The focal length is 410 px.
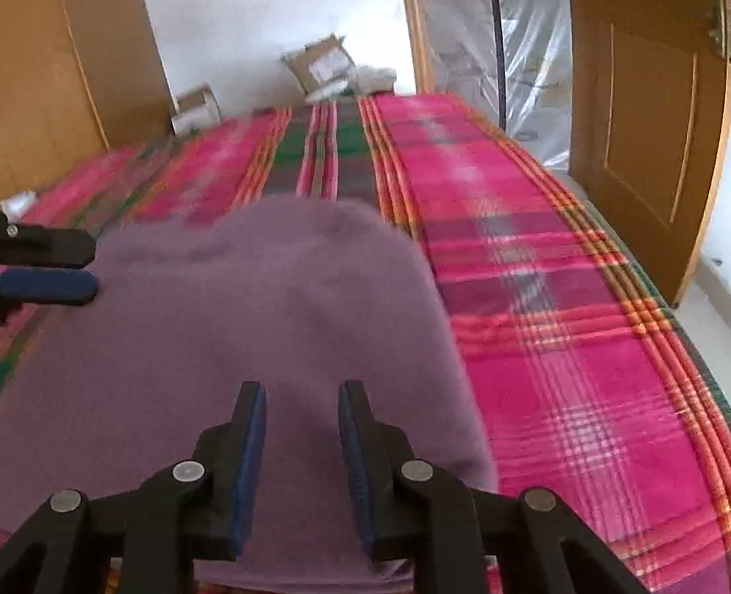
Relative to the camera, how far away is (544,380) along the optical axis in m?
0.179

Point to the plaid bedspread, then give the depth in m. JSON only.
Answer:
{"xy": [573, 298], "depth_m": 0.219}

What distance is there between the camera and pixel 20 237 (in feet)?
0.404

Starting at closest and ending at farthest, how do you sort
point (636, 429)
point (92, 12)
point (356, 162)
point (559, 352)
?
point (636, 429) → point (559, 352) → point (356, 162) → point (92, 12)

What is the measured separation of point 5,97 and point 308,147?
1080mm

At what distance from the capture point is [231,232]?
0.225 meters

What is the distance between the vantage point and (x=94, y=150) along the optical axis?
912mm

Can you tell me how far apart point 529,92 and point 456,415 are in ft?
6.535

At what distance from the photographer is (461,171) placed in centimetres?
36.5

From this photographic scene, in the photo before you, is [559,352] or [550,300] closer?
[559,352]

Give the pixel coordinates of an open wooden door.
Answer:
[646,38]

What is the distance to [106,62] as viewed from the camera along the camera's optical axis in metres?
0.888

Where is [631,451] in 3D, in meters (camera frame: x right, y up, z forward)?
(0.118, -0.066, 0.141)

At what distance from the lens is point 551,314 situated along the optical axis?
211 mm

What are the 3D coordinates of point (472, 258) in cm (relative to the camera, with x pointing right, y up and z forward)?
(7.0, 2.4, 25.9)

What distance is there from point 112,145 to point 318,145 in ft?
2.817

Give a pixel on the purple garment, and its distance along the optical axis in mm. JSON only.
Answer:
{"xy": [254, 324], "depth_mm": 166}

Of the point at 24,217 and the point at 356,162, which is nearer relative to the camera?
the point at 356,162

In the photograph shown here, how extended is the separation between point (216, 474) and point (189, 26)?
5.406 ft

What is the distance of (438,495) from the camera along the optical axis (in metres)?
0.070

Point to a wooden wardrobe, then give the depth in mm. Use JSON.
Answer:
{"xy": [28, 18], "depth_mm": 617}
